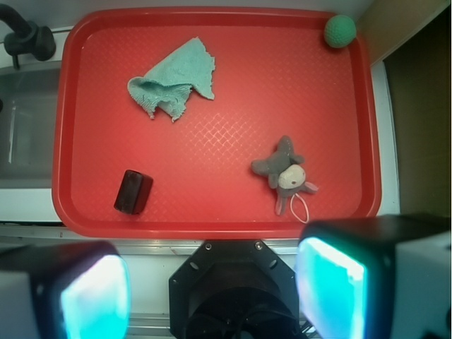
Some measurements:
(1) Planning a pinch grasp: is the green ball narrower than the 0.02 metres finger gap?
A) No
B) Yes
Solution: A)
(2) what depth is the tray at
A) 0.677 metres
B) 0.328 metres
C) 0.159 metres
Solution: B)
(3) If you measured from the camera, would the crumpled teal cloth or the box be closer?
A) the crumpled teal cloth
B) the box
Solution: B)
